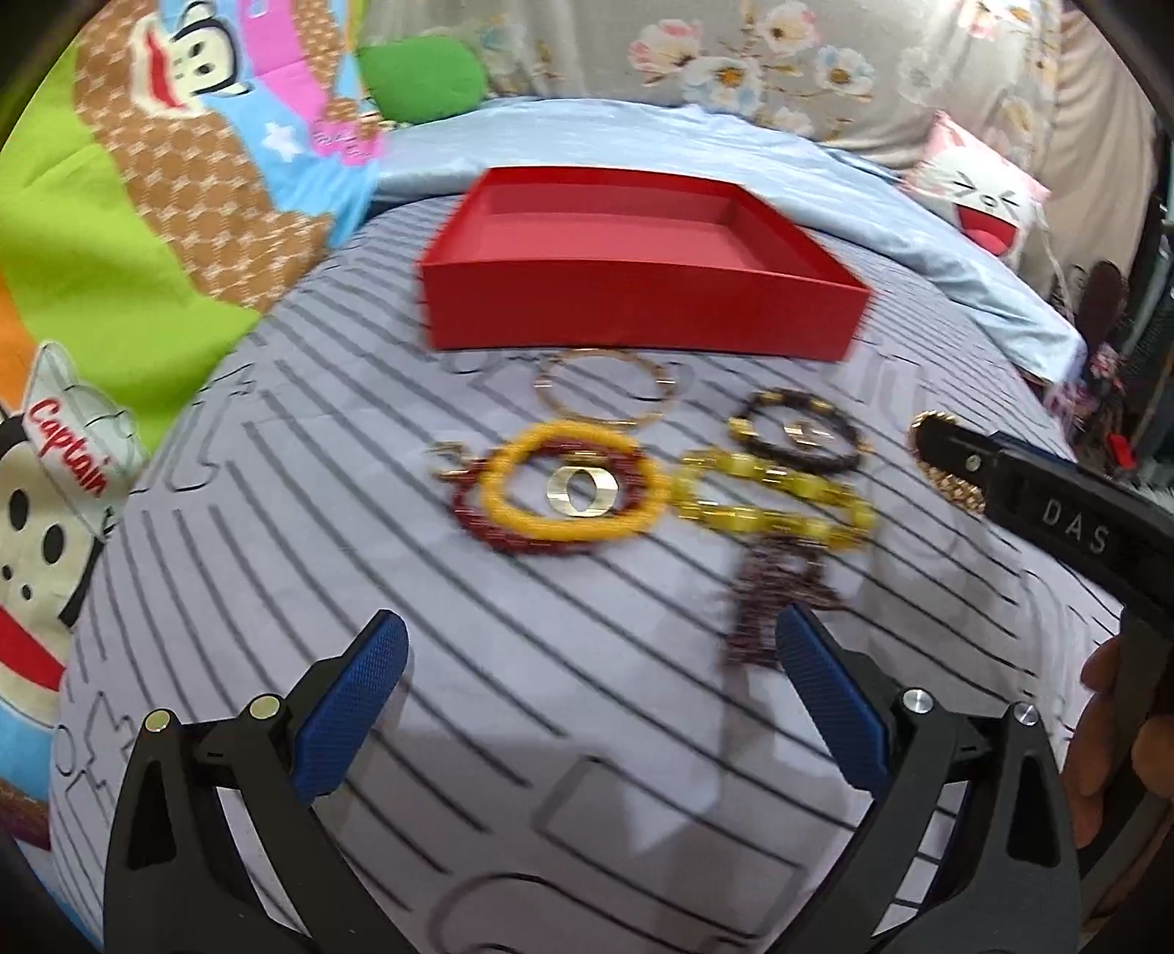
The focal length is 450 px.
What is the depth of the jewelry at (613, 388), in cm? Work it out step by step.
True size ≈ 6.3 cm
Edges: (538, 374), (670, 399)
Size in the image = √((670 - 538)² + (399 - 374)²) = 134 px
Distance = focal length · true size / size in the image = 450 · 6.3 / 134 = 21.2 cm
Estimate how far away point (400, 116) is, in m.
0.671
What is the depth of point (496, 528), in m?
0.151
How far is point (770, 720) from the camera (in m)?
0.117
